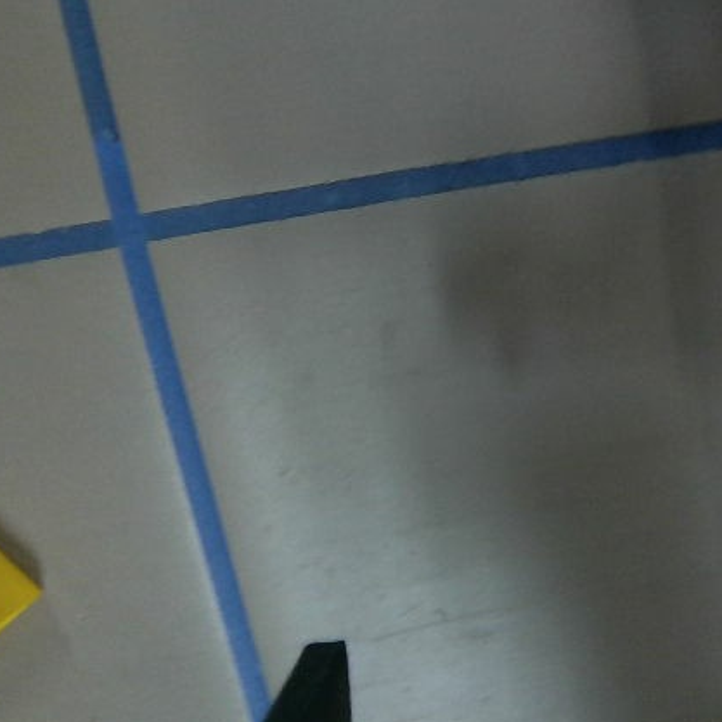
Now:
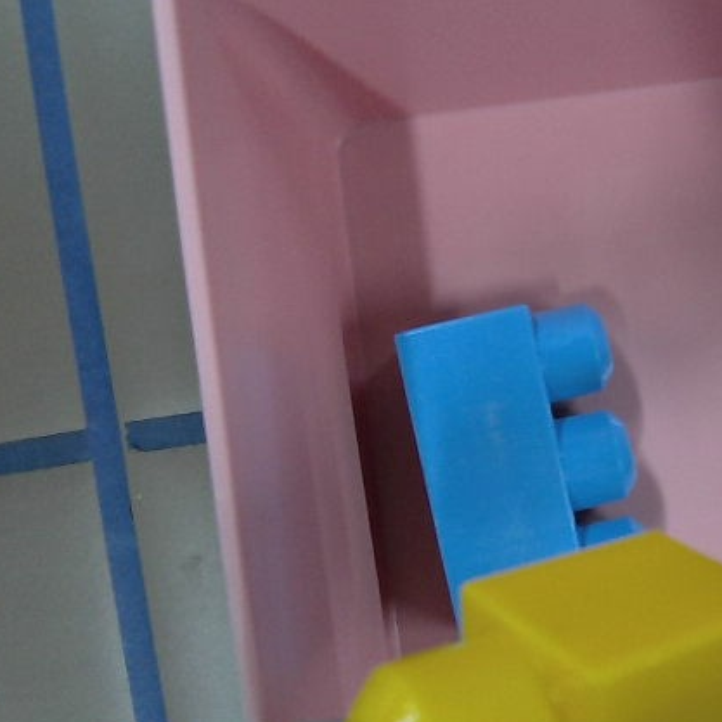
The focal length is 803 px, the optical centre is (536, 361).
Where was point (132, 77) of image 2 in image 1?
out of view
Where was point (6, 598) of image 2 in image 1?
[700, 263]
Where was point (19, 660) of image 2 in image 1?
[710, 317]
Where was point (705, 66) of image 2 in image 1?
out of view
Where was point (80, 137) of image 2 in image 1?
out of view
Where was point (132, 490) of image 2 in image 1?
out of view
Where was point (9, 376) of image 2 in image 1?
[708, 61]
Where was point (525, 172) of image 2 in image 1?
out of view
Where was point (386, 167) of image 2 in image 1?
out of view
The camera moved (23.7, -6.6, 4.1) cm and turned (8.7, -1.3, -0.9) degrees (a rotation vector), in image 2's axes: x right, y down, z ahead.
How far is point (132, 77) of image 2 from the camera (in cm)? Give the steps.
In image 1: out of view, so can't triangulate
Estimated depth ≈ 25.4 cm
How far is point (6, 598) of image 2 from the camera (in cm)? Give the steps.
In image 1: (700, 263)
Lens distortion: small
With the camera's turn undone = (700, 263) rotated by (-8.7, 1.3, 0.9) degrees = (718, 388)
Disparity in x = 718 - 6 = 712 px
Pixels from centre = 718 - 536 = 182 px
Depth = (focal length * move right - pixels from centre * move ahead) / disparity = (803 * 23.7 - 182 * 4.1) / 712 = (19031.1 - 746.2) / 712 = 18284.9 / 712 = 25.7 cm
